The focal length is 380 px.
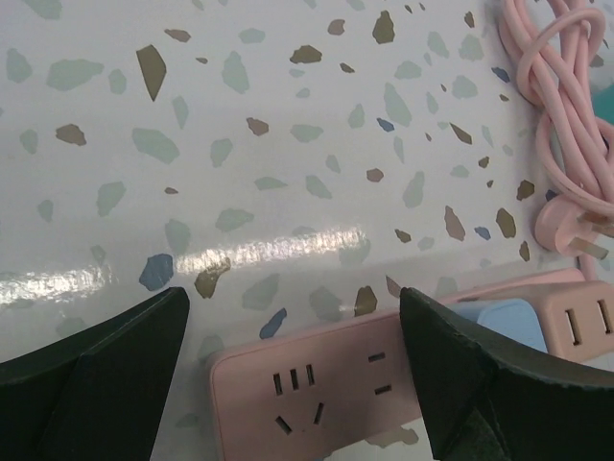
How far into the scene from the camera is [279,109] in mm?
186

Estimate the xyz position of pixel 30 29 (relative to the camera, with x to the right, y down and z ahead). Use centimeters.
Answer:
(-11.7, -8.4, 15.3)

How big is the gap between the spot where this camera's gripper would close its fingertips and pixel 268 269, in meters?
0.025

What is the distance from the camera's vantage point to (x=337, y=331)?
0.471 ft

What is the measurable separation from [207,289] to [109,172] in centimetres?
6.3

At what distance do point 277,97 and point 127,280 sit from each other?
0.364ft

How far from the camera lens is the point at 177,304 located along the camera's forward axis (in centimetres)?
13.5

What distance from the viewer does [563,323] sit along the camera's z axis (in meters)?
0.128

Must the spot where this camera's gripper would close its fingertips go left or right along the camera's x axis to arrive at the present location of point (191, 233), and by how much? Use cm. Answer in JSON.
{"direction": "left", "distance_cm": 4.4}

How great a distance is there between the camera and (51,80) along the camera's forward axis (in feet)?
0.498

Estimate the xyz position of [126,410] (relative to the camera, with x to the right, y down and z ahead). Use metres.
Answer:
(-0.049, 0.046, 0.096)

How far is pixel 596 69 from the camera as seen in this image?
0.963 feet

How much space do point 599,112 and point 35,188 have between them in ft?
1.126

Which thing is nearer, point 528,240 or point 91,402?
point 91,402

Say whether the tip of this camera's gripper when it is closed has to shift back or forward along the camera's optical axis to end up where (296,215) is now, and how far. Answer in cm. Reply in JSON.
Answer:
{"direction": "forward", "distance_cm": 3.1}

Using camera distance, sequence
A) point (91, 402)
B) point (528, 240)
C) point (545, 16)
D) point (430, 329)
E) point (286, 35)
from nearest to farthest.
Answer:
point (91, 402) < point (430, 329) < point (286, 35) < point (528, 240) < point (545, 16)

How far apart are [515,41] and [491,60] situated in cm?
1.9

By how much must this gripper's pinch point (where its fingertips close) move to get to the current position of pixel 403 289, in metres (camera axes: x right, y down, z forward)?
(0.044, -0.002, 0.001)

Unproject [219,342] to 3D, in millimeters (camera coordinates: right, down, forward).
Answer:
(-39, 45, 155)

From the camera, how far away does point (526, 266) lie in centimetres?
22.5

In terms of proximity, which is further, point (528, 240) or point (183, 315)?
point (528, 240)

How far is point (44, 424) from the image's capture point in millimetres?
67

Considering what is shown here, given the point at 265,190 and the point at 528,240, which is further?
the point at 528,240

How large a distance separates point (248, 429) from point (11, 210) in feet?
0.389

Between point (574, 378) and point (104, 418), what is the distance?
0.321 ft

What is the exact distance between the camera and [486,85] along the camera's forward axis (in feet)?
0.802

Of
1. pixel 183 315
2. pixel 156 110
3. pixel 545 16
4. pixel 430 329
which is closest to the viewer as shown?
pixel 430 329
